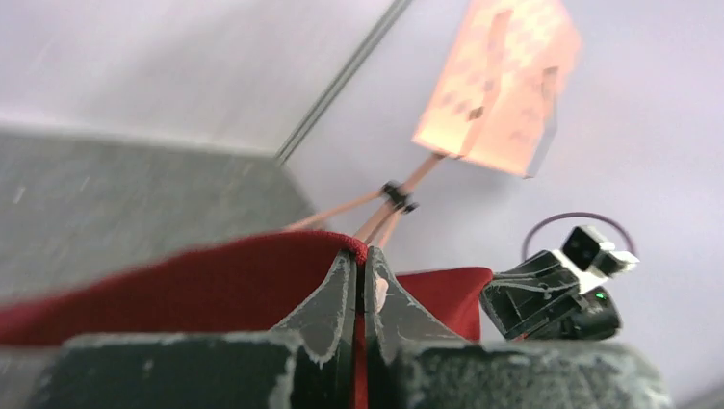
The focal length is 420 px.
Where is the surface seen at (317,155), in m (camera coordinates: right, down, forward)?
(-0.125, -0.138, 1.167)

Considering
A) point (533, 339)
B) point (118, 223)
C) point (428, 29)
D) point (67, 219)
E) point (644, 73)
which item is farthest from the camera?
point (428, 29)

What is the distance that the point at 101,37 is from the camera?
0.694 metres

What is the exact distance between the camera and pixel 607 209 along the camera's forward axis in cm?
77.2

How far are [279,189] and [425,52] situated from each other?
50.1 centimetres

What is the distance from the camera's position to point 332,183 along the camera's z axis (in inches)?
44.83

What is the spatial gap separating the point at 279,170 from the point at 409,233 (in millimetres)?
409

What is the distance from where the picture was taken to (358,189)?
1.097 metres

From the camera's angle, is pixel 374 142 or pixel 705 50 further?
pixel 374 142

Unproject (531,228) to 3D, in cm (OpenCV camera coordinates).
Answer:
(35.0, 4.9, 85.0)

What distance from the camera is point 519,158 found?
2.523ft

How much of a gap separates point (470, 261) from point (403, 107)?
40.6cm

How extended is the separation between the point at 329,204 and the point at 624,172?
693 mm

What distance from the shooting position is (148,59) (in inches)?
30.36

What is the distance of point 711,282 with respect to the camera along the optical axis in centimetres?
69.2

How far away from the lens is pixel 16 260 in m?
0.553

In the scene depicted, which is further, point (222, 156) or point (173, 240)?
point (222, 156)

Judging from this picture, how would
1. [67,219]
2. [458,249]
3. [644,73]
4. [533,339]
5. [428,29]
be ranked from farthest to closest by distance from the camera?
1. [428,29]
2. [458,249]
3. [644,73]
4. [67,219]
5. [533,339]

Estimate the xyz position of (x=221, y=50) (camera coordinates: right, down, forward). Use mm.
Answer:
(-288, -317, 854)

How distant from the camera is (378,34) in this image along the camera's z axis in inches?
41.65

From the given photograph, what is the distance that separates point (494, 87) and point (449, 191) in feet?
1.234

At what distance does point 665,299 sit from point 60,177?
1.062 meters

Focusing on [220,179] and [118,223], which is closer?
[118,223]
